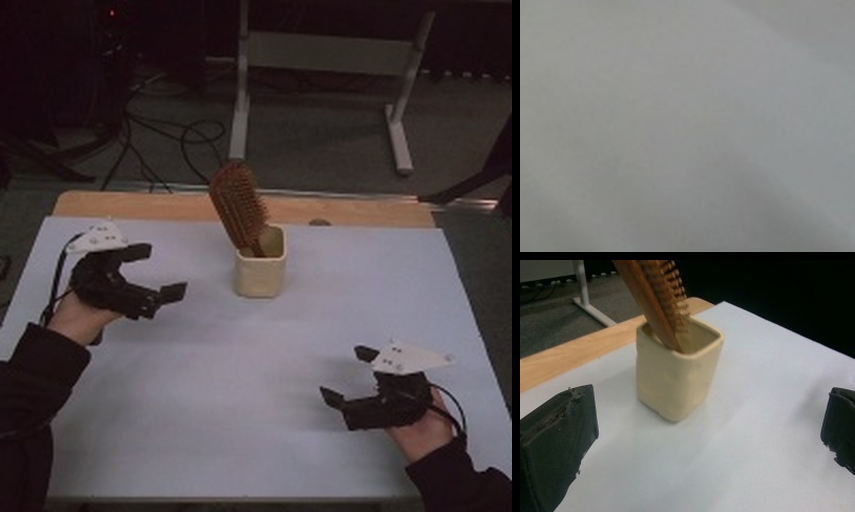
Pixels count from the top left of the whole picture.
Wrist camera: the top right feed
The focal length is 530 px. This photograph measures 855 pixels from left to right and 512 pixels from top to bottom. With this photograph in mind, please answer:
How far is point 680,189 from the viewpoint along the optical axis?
0.192m

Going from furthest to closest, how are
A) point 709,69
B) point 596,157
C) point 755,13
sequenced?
point 755,13 > point 709,69 > point 596,157

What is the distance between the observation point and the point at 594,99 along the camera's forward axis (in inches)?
8.35

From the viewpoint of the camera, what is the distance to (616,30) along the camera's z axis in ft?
0.775

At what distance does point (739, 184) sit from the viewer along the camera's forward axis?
19.7cm

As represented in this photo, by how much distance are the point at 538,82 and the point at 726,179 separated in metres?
0.086

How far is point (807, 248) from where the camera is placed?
0.185 meters

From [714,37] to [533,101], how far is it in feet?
0.281

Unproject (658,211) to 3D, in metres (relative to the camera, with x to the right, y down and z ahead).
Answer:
(-0.011, 0.029, 0.186)

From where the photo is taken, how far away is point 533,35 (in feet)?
0.752

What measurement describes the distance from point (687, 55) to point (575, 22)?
0.175ft

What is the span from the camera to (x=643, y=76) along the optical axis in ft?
0.729

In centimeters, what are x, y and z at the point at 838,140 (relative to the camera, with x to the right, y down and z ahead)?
(5.6, 0.5, 21.4)

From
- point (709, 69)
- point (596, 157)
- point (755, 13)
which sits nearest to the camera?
point (596, 157)

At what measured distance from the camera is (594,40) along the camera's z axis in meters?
0.231

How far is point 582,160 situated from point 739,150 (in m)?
0.059

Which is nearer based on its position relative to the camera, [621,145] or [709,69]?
[621,145]

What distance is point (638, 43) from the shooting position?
0.234 m

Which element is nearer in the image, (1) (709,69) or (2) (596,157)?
(2) (596,157)

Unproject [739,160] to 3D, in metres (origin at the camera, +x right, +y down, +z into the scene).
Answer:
(0.018, 0.012, 0.203)

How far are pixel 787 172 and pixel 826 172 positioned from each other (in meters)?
0.014

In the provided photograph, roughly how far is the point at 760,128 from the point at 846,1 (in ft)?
0.303
